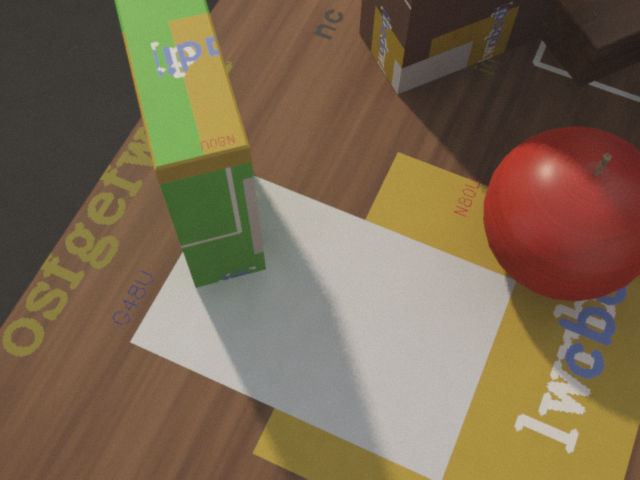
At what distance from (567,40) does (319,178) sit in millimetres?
124

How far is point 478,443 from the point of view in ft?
0.926

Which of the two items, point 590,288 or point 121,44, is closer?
point 590,288

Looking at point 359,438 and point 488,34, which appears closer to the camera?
point 359,438

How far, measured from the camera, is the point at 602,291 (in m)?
0.276

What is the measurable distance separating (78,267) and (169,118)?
4.02 inches

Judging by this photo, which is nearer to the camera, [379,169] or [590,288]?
[590,288]

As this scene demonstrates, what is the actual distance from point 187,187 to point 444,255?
11.7 cm

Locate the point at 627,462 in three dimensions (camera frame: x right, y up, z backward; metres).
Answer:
(0.108, -0.078, -0.280)

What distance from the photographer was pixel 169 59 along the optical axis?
0.245 m

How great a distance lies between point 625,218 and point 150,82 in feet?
0.517

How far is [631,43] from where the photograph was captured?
337 millimetres

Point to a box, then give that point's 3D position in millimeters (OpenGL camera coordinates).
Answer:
(194, 136), at (-37, 30, -233)

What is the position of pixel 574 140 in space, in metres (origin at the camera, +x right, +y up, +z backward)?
(0.087, 0.034, -0.273)

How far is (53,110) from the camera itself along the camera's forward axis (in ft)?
3.949

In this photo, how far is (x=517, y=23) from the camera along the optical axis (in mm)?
342

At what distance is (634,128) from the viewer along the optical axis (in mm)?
341

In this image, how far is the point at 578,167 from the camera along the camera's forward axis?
265 mm
